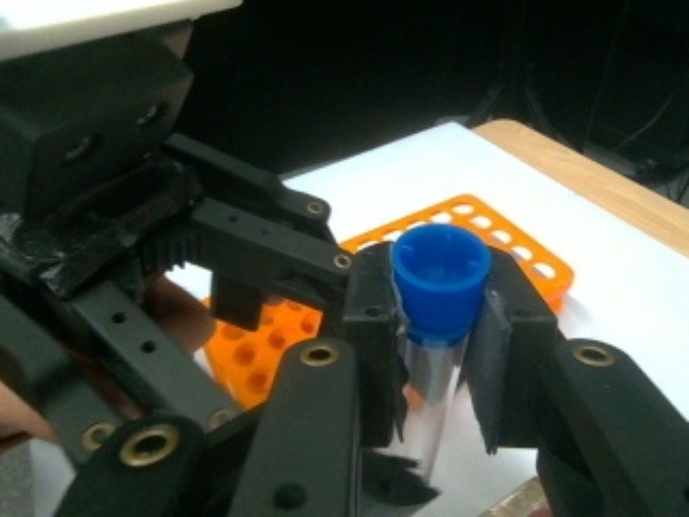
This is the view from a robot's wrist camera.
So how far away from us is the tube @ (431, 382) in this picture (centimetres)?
About 9.0 cm.

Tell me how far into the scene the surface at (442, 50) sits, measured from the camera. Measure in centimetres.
About 138.7 cm.

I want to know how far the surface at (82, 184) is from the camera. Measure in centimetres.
About 12.6 cm.

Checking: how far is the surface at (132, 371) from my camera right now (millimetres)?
About 104 mm.

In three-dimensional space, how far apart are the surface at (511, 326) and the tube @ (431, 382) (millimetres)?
About 26 mm.

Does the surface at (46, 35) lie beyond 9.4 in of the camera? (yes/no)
No.

